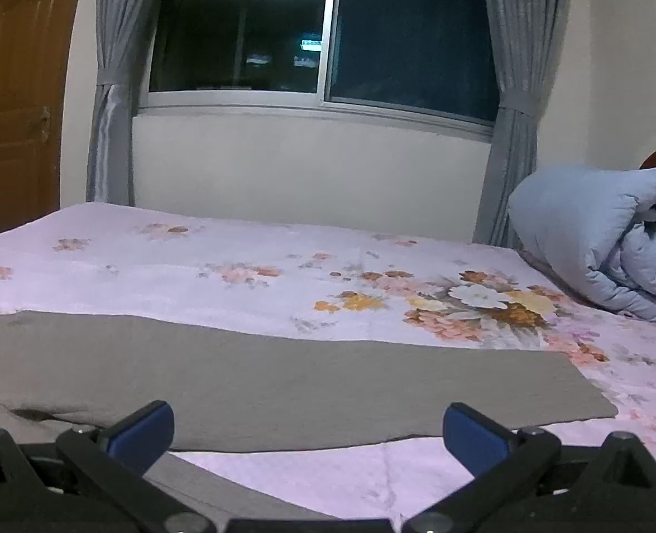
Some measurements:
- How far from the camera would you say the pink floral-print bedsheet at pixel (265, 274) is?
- 0.7 m.
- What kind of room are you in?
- I appear to be in a bedroom.
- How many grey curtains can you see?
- I can see two grey curtains.
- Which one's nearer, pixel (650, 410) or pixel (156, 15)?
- Pixel (650, 410).
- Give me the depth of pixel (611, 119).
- 1.4 m.
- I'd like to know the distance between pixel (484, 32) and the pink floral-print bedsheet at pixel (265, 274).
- 1.6 m.
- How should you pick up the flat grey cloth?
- Pinch an edge and lift gently.
